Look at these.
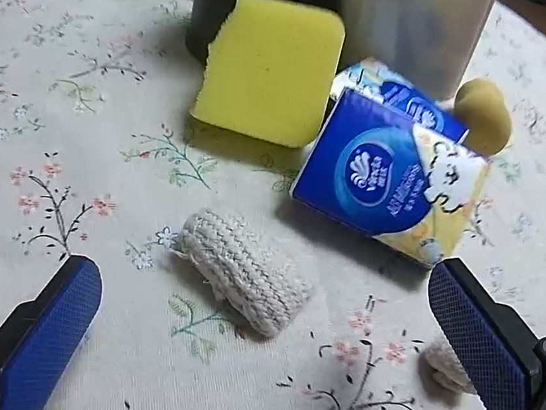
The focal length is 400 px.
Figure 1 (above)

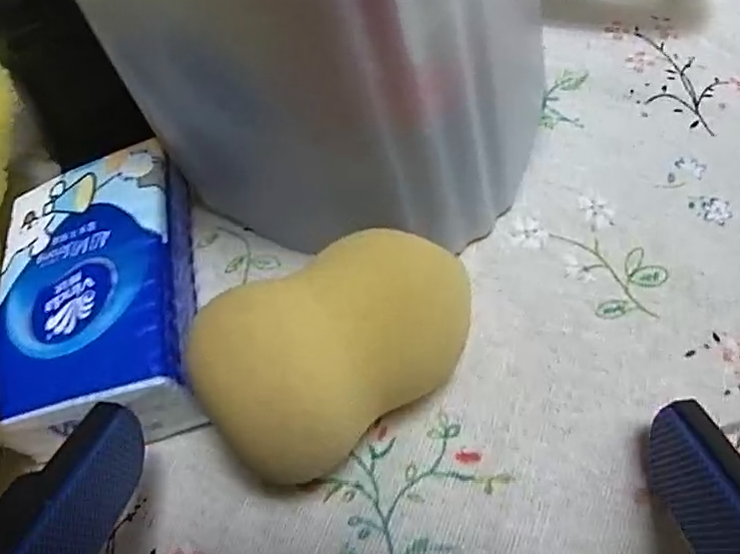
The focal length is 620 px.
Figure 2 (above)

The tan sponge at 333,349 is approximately 3.2 centimetres in width.
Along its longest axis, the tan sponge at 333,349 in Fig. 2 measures 5.7 centimetres.
